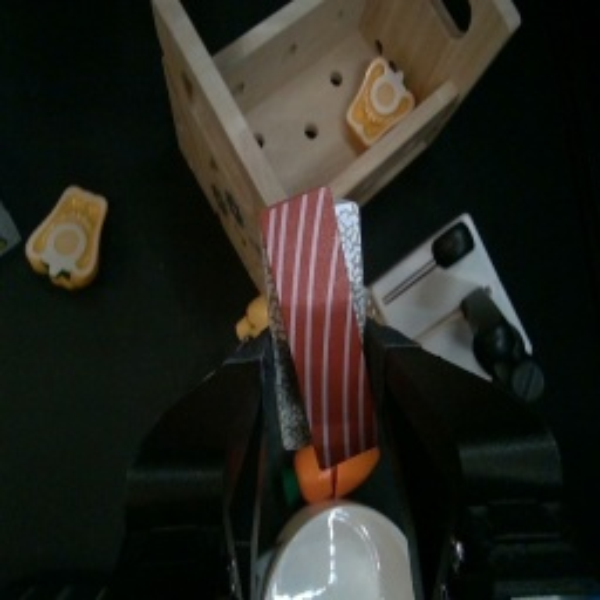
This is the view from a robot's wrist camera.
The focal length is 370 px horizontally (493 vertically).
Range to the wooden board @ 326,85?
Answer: About 13.8 in from the camera.
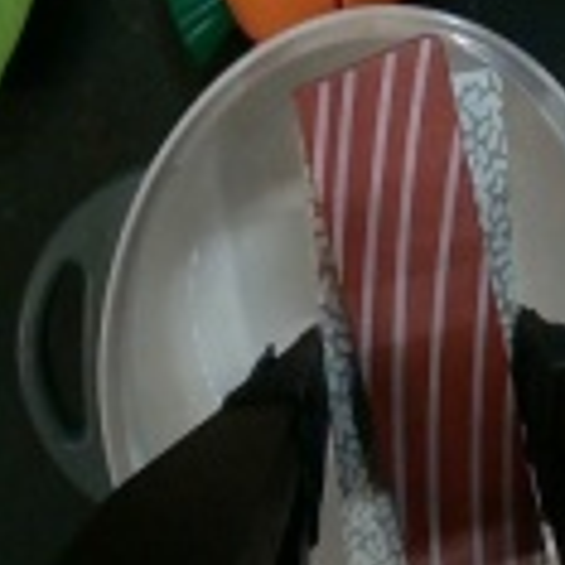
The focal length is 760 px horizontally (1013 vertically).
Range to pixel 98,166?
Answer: About 7.9 in from the camera.
